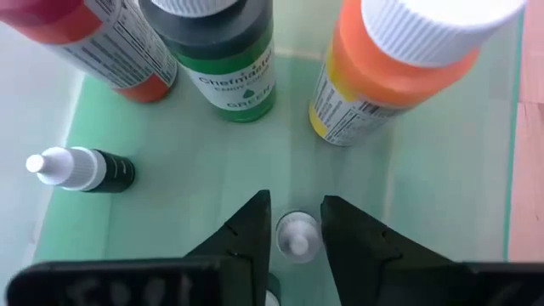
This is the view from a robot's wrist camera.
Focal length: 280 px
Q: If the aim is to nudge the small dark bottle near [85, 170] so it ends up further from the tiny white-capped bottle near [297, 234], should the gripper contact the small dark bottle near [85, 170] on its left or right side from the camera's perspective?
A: right
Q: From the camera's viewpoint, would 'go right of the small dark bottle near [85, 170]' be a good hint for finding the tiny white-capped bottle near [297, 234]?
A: yes
